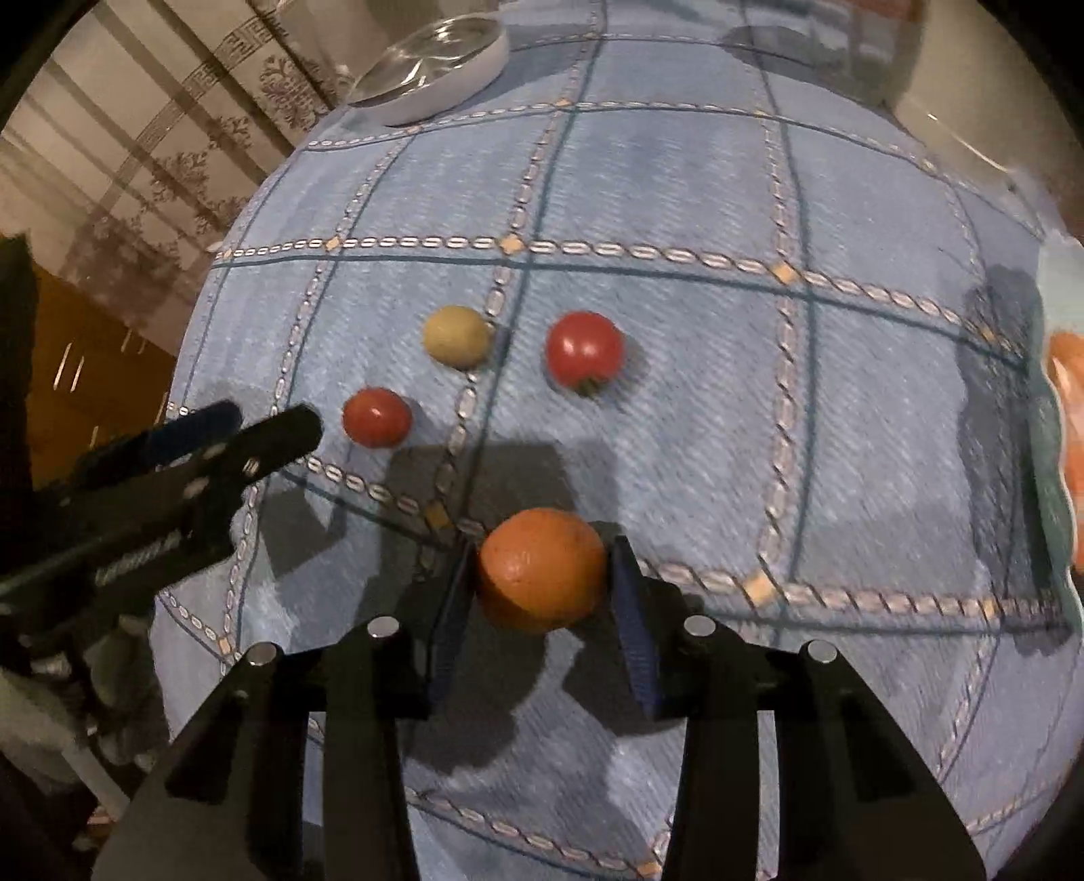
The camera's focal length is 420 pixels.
Can I get the width of the tomato @ (585, 347)? Roughly 2.8 centimeters.
Give me the depth of the tomato @ (585, 347). 14.2 centimeters.
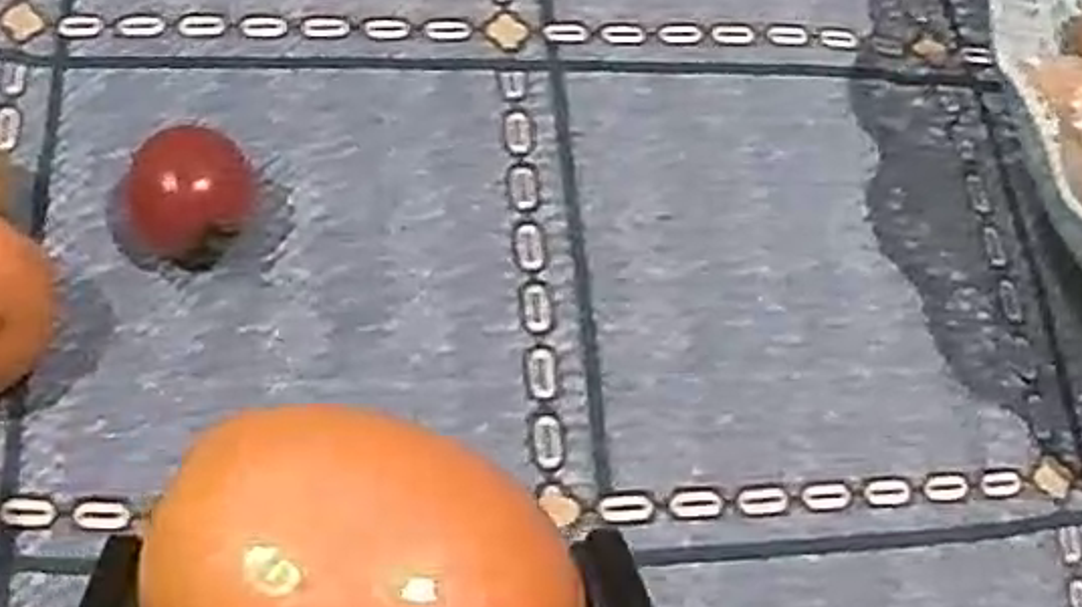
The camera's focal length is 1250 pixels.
Can I get the width of the red fruit @ (190, 188)? Roughly 2.8 centimeters.
Give me the depth of the red fruit @ (190, 188). 27.3 centimeters.
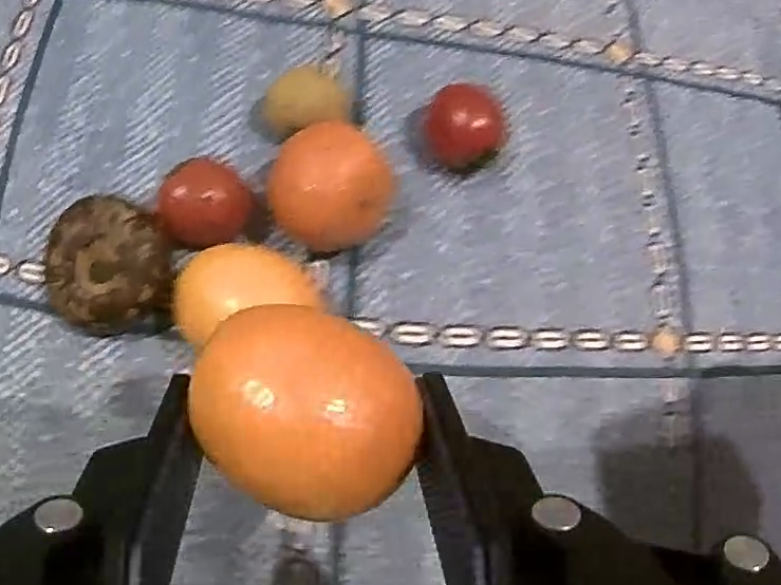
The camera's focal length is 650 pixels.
Give me the depth of the red fruit @ (462, 120). 21.5 centimeters.
